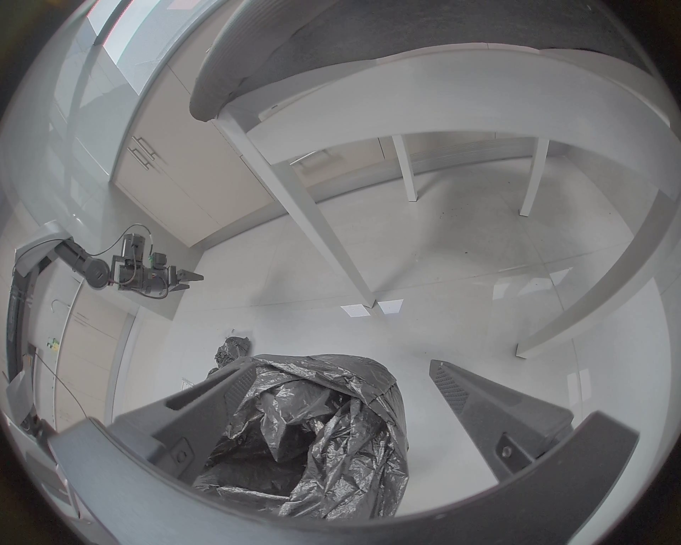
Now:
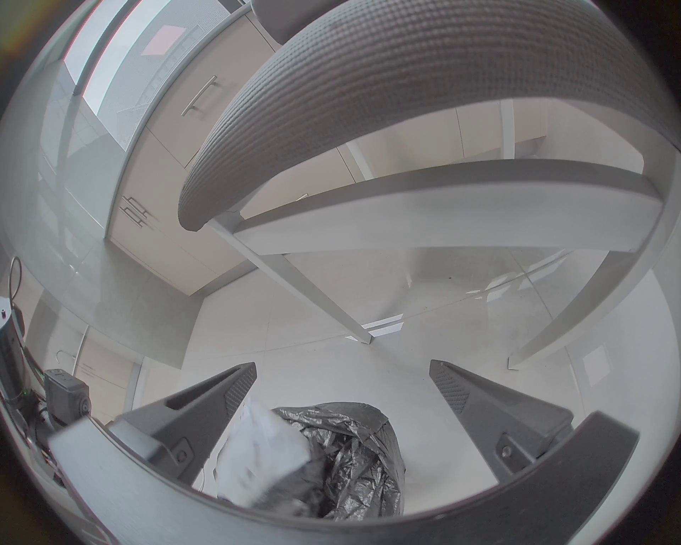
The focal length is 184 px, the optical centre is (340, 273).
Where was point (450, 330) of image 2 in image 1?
[460, 306]
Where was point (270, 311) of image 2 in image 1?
[270, 266]
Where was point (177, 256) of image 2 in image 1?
[181, 203]
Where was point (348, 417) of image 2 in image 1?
[349, 371]
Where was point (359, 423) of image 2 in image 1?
[364, 380]
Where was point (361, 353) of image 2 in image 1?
[362, 317]
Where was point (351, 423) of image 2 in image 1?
[353, 378]
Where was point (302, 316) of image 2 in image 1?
[304, 273]
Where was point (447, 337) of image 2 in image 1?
[456, 312]
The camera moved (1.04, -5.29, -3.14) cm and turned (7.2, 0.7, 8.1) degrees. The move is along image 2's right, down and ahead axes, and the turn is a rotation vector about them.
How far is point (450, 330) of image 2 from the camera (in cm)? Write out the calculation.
In image 1: (460, 306)
Lens distortion: too large to triangulate
Estimated depth ≈ 35.9 cm
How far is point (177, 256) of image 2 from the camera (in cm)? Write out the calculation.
In image 1: (181, 203)
Lens distortion: too large to triangulate
Estimated depth ≈ 74.0 cm
